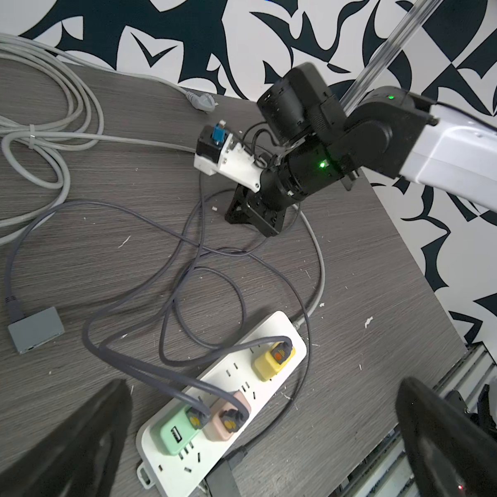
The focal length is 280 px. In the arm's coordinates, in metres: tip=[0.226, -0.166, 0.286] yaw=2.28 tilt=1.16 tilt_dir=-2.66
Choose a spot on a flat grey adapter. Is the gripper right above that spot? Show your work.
Flat grey adapter: at (36, 329)
Going straight down, the gripper lands at: (139, 435)
Offset right in the image ≈ -0.118 m
Offset up in the image ≈ 0.080 m
Image right, in the arm's axes = (cos(yaw), sin(yaw)) = (cos(2.28), sin(2.28)) = (-0.651, 0.759)
Image up, in the arm's axes = (-sin(yaw), cos(yaw)) = (-0.759, -0.651)
Move = offset right · image right + offset up · image up = -0.118 · (-0.651, 0.759) + 0.080 · (-0.759, -0.651) = (0.016, -0.142) m
New position = tip + move = (0.226, -0.166) + (0.016, -0.142) = (0.242, -0.308) m
Length of the move = √(0.016² + (-0.142)²) = 0.143 m
Lined up (within 0.02 m)? 0.143 ≥ 0.02, so no
